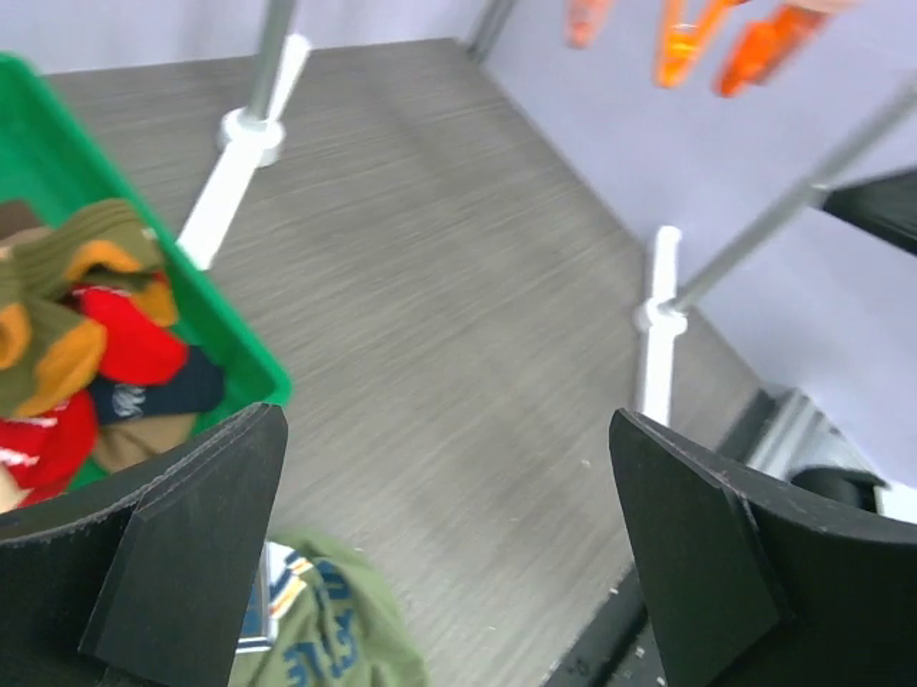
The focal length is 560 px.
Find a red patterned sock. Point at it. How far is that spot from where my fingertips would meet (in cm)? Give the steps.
Where the fingertips would meet: pixel (447, 415), depth ≈ 14.9 cm
Red patterned sock: pixel (145, 354), depth ≈ 36.8 cm
Ahead = object depth - fingertip depth = 36.8 - 14.9 = 21.9 cm
Right of the fingertips ≈ -20.4 cm
Down from the fingertips ≈ -1.3 cm
Total distance = √(ahead² + right² + down²) = √(21.9² + (-20.4)² + (-1.3)²) = 30.0 cm
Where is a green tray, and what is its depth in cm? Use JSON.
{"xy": [52, 165], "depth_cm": 47.3}
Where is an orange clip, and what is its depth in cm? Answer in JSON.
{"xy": [768, 42], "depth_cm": 31.7}
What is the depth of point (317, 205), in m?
0.591
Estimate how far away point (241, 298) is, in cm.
49.8
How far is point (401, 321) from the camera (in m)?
0.563
